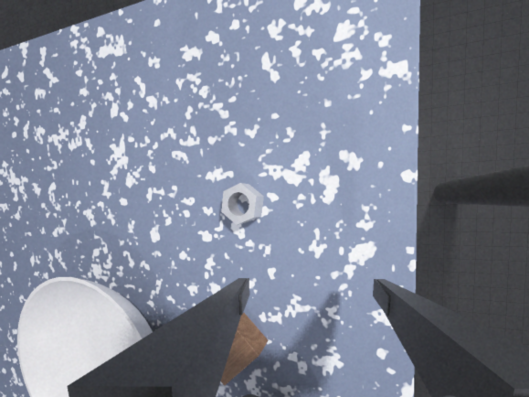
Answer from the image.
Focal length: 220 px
TCP to the bowl seen at (71, 339), side/vertical/depth components? Reply in plain English.
For the tool tip to get to the bowl seen at (71, 339), move it 0.231 m left, 0.102 m down and 0.092 m forward.

Is the block on the gripper's line, within 0.04 m?
nope

In the tool frame, where vertically is the nut compared with the gripper's line of pointing? Reply in plain English.
On the wrist cam picture, the nut is away from where the fingers aim, vertically, by 0.035 m up.

